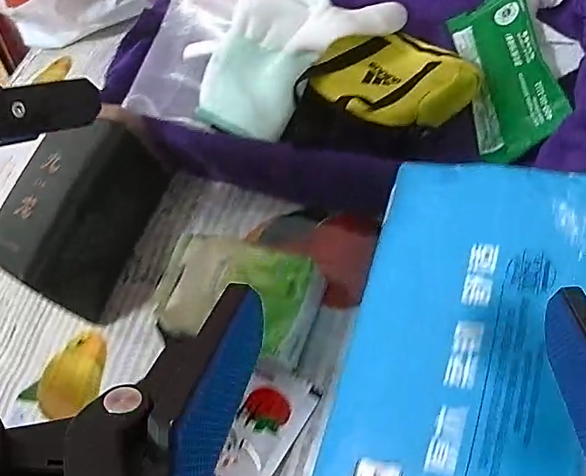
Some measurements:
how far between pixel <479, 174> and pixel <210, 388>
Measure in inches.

5.6

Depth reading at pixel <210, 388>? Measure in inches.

3.7

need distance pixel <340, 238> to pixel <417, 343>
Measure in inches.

4.5

